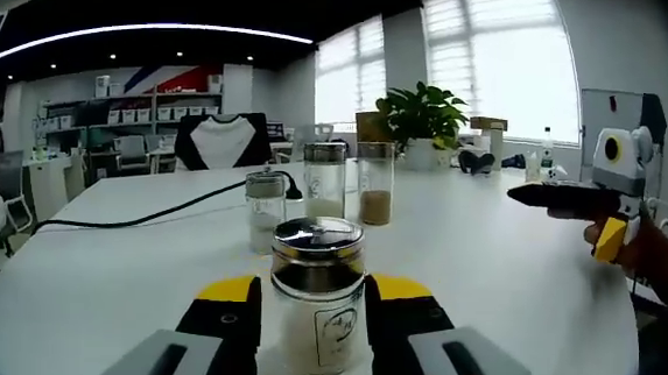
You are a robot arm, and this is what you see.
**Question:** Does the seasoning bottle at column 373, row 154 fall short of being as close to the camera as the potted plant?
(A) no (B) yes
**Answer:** A

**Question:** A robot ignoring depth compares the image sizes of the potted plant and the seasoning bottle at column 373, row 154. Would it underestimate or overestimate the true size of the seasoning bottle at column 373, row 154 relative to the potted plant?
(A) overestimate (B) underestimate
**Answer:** A

